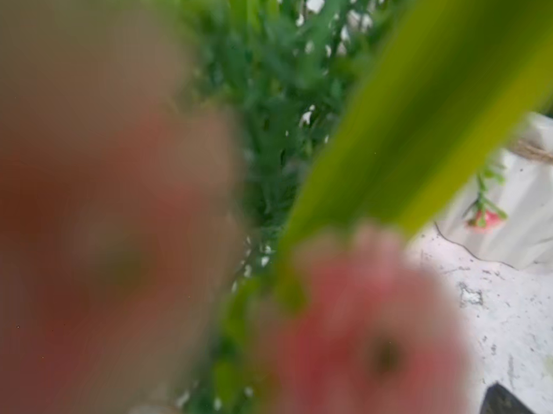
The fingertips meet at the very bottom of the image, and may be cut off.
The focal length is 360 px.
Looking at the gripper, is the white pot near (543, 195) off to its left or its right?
right
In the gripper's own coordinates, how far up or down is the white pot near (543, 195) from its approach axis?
up 0.023 m
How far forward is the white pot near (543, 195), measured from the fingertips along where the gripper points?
approx. 0.073 m
